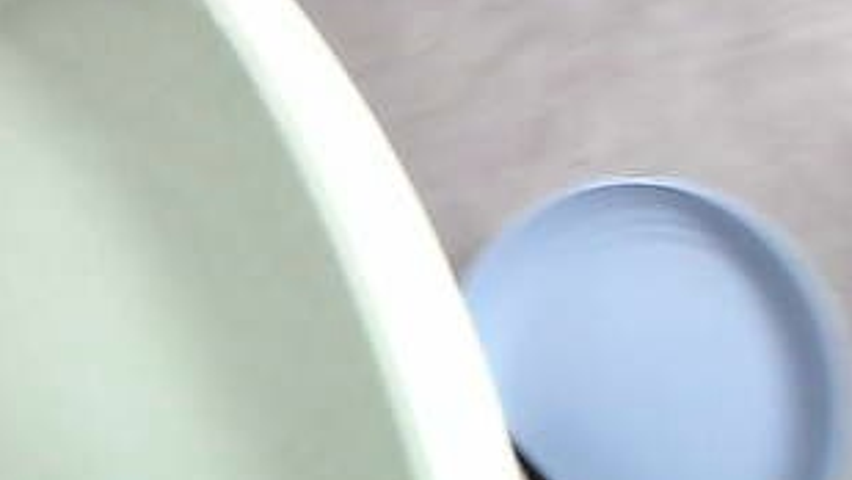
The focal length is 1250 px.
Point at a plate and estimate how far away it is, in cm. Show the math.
Position in the image: (671, 351)
Opposite edges: (537, 460), (836, 312)
Span in the image = √((836 − 537)² + (460 − 312)²) = 334 px
Real span ≈ 14.9 cm
Depth = focal length × real span ÷ span in the image = 1250 × 14.9 ÷ 334 = 55.8 cm
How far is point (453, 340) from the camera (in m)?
0.10
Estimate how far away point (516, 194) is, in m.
0.73
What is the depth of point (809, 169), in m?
0.80
